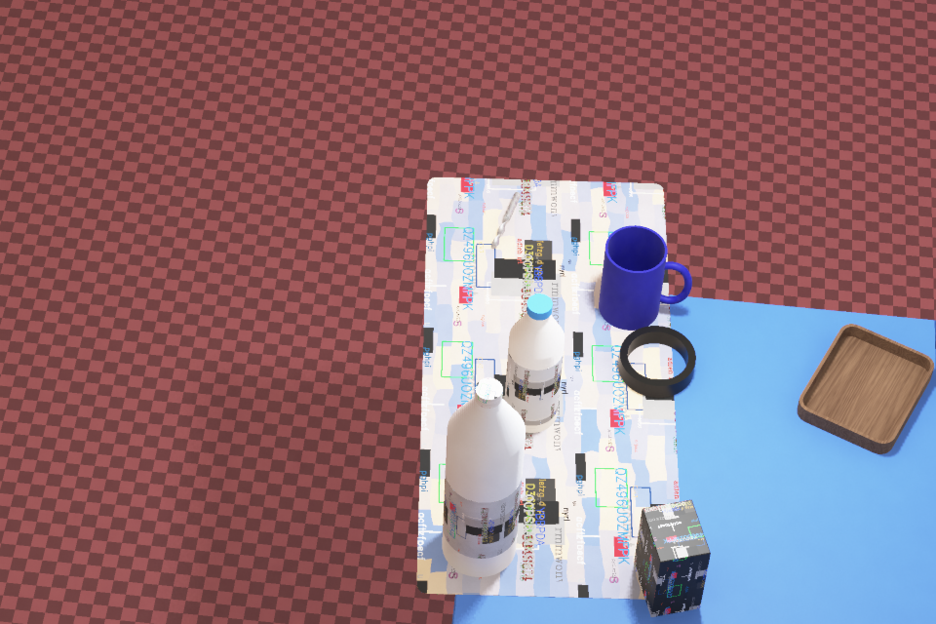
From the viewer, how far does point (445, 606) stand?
4062mm

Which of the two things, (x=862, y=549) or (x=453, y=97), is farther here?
(x=453, y=97)

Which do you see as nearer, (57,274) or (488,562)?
(488,562)

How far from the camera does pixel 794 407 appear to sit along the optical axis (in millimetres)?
3153

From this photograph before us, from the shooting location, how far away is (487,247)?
10.825 ft

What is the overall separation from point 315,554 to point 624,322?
42.59 inches

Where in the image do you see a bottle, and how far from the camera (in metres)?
[535,365], 3.008 metres

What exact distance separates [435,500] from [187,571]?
3.728 ft

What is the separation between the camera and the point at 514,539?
116.68 inches

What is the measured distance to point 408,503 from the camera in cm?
418.5

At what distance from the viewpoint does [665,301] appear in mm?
3215

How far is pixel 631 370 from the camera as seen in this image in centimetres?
314.9

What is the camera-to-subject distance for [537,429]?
3111 mm

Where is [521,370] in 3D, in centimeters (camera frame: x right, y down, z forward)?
(6.3, 6.9, 302.4)

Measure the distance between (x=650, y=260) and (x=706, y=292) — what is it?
1287 mm

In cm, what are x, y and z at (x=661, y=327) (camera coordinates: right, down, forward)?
(24.4, 1.9, 319.4)

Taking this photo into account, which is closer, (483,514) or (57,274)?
(483,514)

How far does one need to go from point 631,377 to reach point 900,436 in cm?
34.0
